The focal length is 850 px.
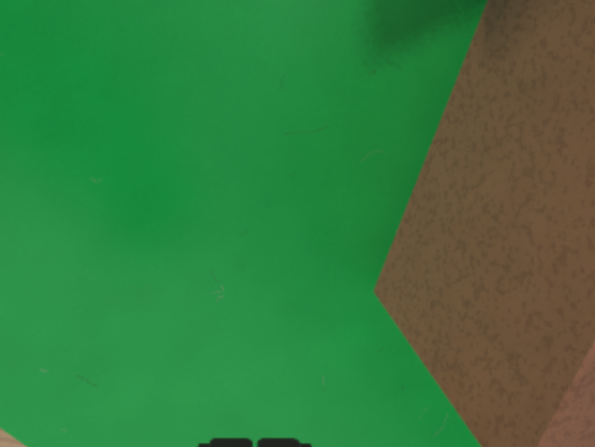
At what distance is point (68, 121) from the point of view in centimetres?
16.7

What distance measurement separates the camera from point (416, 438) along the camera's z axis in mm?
262

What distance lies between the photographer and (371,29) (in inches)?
7.10

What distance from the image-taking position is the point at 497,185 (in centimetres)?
18.0

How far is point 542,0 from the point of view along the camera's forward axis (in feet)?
0.559

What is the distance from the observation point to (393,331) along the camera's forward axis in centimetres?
23.3

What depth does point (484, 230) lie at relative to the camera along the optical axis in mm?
183

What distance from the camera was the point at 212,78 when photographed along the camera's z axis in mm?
173
